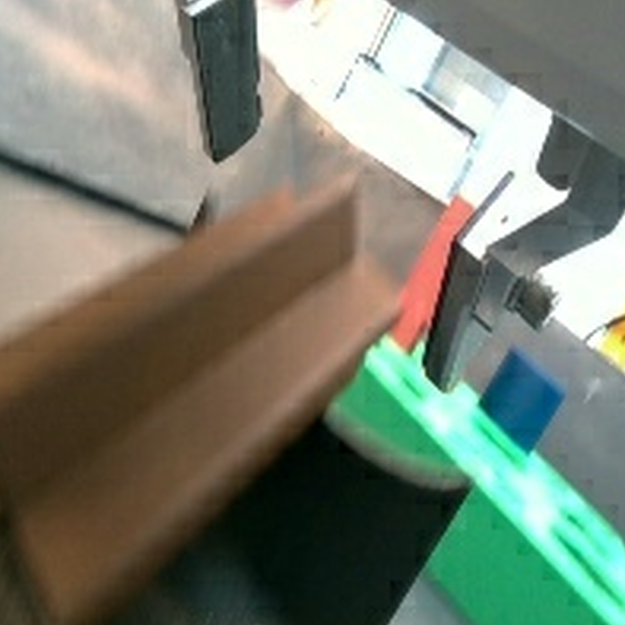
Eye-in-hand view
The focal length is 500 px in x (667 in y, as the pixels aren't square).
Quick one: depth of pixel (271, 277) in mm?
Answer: 122
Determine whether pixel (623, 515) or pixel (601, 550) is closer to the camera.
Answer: pixel (601, 550)
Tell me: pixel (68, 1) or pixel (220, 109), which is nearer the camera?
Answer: pixel (220, 109)
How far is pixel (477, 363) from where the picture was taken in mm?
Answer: 556
